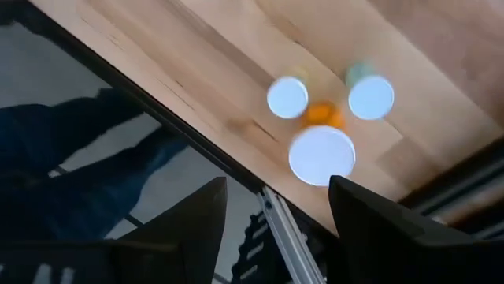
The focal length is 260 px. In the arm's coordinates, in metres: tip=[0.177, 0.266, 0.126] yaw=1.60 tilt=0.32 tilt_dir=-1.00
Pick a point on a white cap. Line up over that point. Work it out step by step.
White cap: at (323, 149)
Going straight down, the gripper lands at: (312, 88)
Offset right in the image ~ 0.016 m
Offset up in the image ~ -0.020 m
Image right, in the arm's axes = (cos(yaw), sin(yaw)) = (cos(1.60), sin(1.60)) = (-0.029, 1.000)
Image up, in the arm's axes = (-sin(yaw), cos(yaw)) = (-1.000, -0.029)
Move = offset right * image right + offset up * image up = 0.016 * (-0.029, 1.000) + (-0.020) * (-1.000, -0.029) = (0.020, 0.017) m
Goal = tip + move = (0.177, 0.266) + (0.020, 0.017) = (0.197, 0.283) m
Length of the move = sqrt(0.020**2 + 0.017**2) = 0.026 m
Lined up before moving (within 0.02 m)? 0.026 >= 0.02, so no
